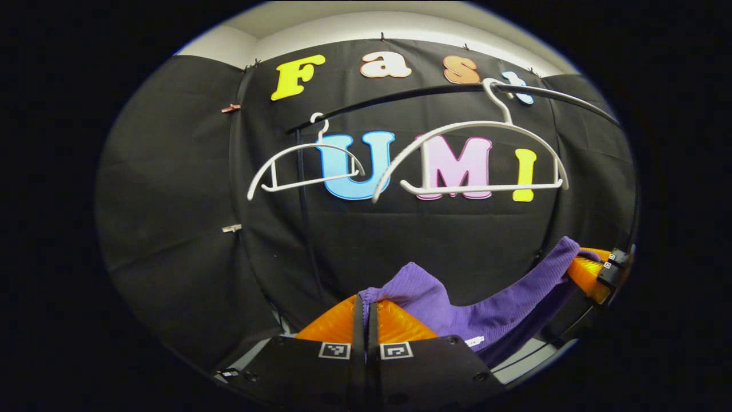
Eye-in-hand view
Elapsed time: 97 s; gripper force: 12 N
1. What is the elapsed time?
97 s
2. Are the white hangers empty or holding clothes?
Empty.
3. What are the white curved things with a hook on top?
They are clothes hangers.
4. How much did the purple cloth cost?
Can't tell from the photo.
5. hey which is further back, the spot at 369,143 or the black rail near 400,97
The spot at 369,143.
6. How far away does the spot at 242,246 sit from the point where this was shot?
83.9 cm.
